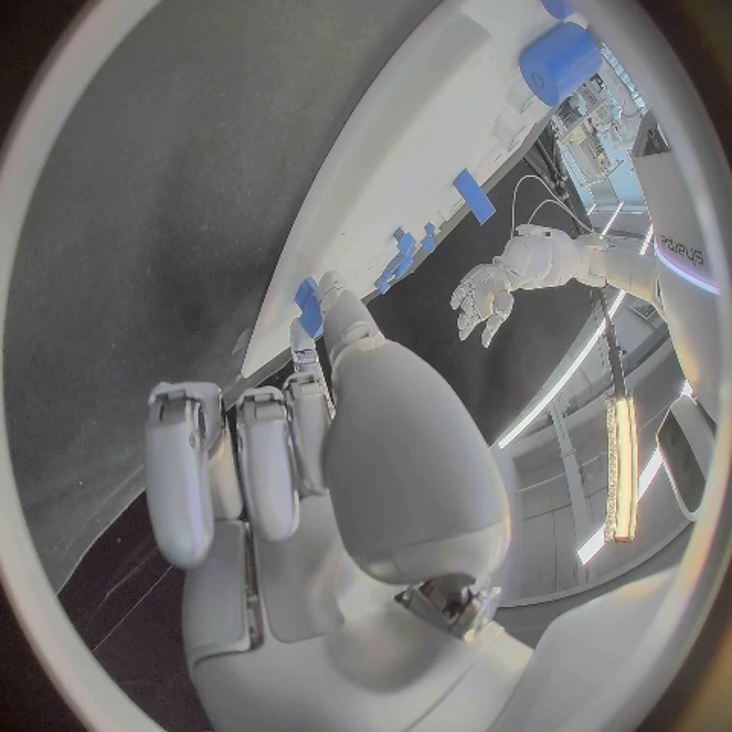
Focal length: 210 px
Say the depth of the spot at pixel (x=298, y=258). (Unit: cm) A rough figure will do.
9 centimetres

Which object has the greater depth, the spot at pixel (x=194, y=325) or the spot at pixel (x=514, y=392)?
The spot at pixel (x=514, y=392)

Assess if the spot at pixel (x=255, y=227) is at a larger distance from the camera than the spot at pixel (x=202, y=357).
No

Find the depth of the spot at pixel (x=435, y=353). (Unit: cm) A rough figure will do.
112 centimetres

